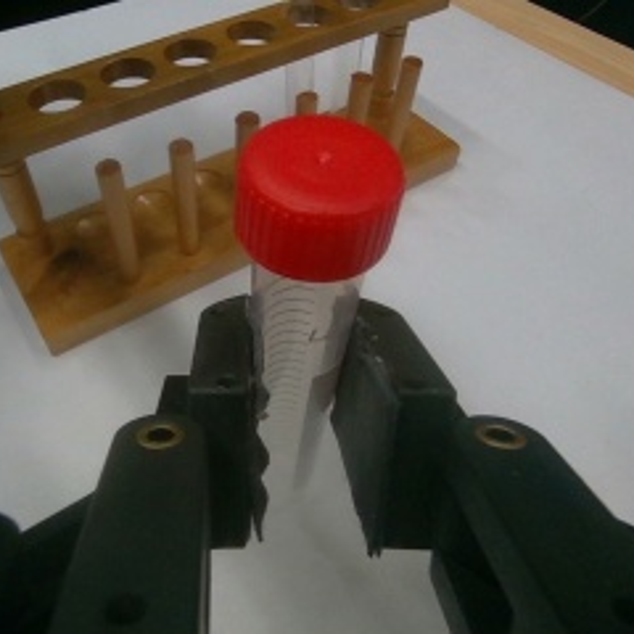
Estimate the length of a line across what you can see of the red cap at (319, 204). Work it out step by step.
Real size ≈ 1.8 cm
Endpoints: (319, 117), (319, 281)
Apparent size = 281 - 117 = 164 px
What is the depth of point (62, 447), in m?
0.222
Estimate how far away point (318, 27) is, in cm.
25.3
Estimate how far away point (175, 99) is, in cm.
22.9
